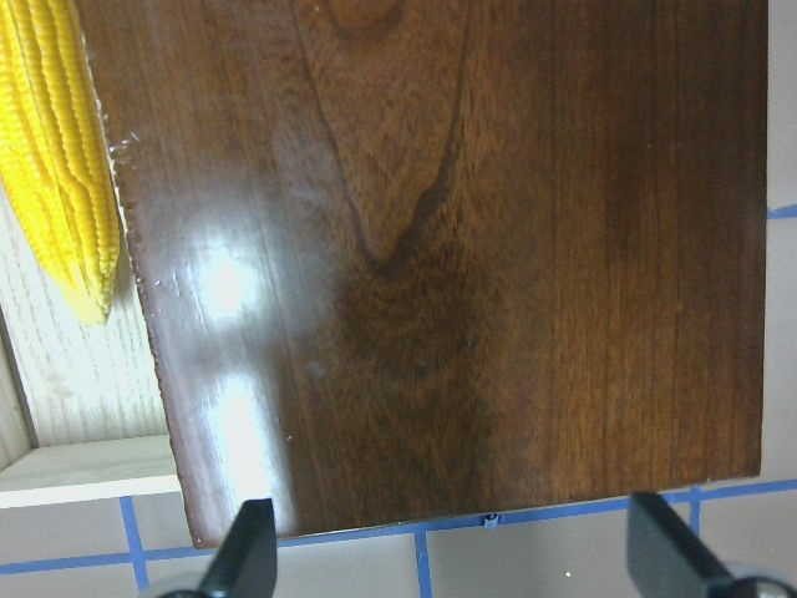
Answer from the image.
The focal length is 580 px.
**How far left or right of the fingertips is the corn? Answer in meters. Count right as positive.**
-0.173

**How far in front of the end effector tip, along its axis, is the corn? Answer in meters.**
0.117

